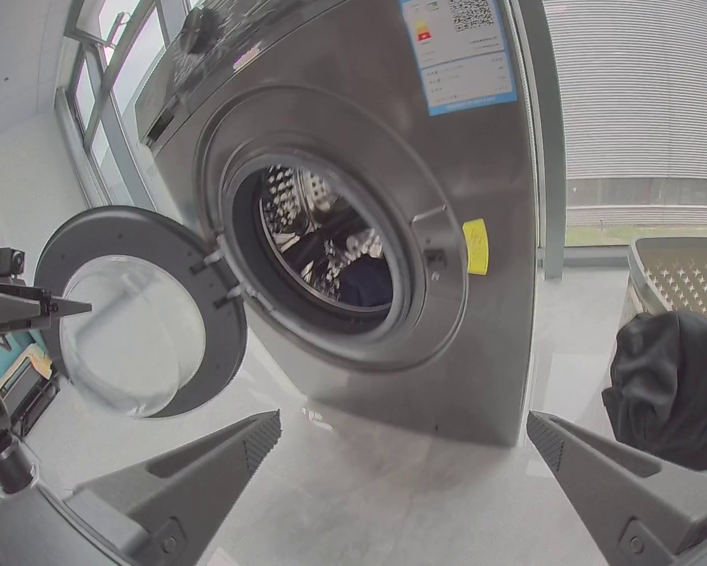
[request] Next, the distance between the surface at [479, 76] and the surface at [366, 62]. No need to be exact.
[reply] 92 mm
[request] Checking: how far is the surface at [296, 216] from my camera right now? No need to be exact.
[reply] 702 mm
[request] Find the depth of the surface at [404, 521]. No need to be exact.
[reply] 409 mm
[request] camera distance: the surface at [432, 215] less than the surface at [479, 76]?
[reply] No
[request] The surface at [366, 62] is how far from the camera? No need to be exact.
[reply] 178 mm
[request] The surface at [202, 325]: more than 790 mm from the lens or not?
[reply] No
